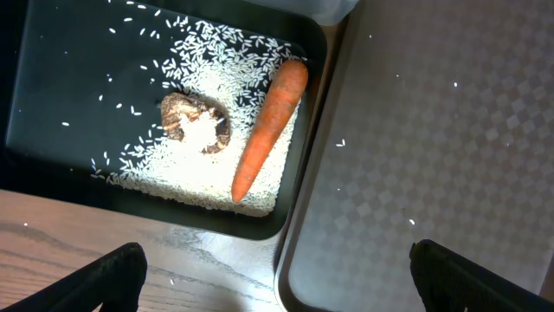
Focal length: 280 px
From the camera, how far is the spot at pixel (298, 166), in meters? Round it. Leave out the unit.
0.26
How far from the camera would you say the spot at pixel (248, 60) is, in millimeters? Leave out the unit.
256
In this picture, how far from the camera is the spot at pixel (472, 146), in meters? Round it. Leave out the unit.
0.28
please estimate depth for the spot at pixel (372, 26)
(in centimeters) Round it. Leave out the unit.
26
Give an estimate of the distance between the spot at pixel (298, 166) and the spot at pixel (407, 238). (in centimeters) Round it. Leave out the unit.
14
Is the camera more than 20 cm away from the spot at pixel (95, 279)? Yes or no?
no
